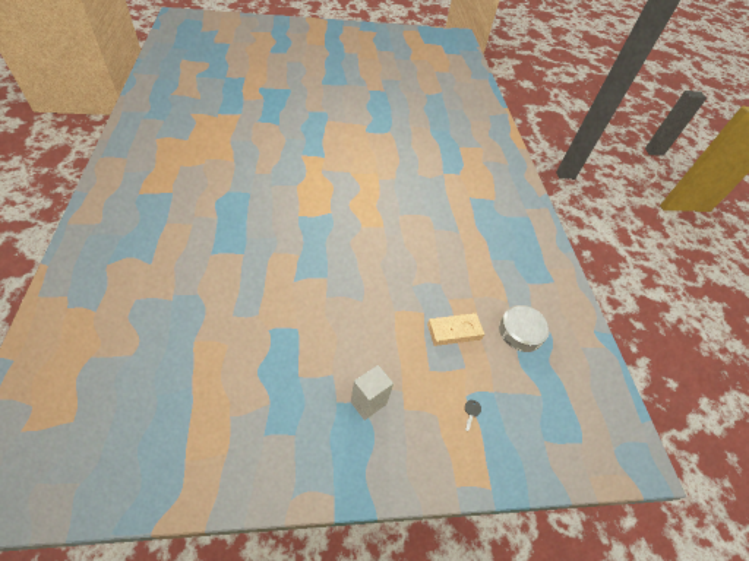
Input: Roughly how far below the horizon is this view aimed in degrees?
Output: 52°
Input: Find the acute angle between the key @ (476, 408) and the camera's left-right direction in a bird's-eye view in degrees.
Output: 77°
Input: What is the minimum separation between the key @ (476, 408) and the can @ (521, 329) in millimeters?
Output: 132 millimeters
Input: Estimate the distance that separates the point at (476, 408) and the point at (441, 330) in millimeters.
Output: 145 millimeters
